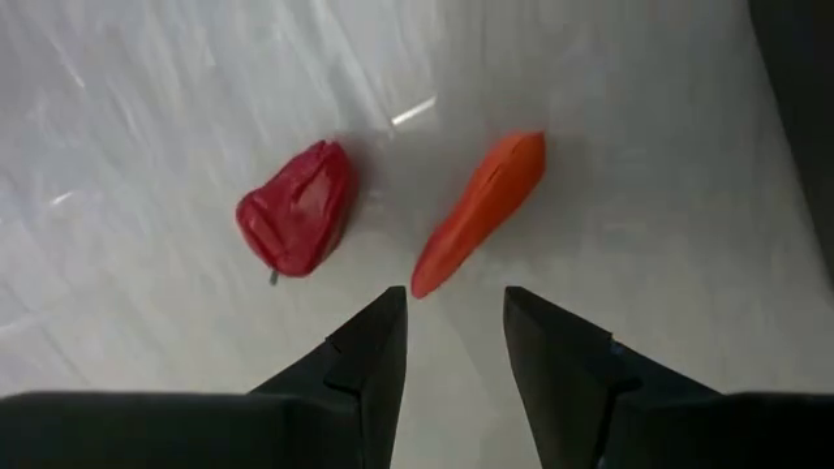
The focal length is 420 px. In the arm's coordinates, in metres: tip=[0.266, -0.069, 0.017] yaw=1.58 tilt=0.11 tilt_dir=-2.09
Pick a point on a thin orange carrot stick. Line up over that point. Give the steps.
Thin orange carrot stick: at (478, 211)
Where the gripper would land: (460, 274)
Gap right in the picture ~ 0.004 m
Gap up in the picture ~ 0.023 m
Picture right, in the arm's axes = (cos(yaw), sin(yaw)) = (cos(1.58), sin(1.58)) = (-0.009, 1.000)
Picture up, in the arm's axes = (-sin(yaw), cos(yaw)) = (-1.000, -0.009)
Move = gap right * picture right + gap up * picture up = 0.004 * (-0.009, 1.000) + 0.023 * (-1.000, -0.009) = (-0.023, 0.004) m
New position = tip + move = (0.266, -0.069) + (-0.023, 0.004) = (0.243, -0.065) m
Distance to move = sqrt((-0.023)**2 + 0.004**2) = 0.023 m
Lined up before the move (within 0.02 m)? 0.023 >= 0.02, so no
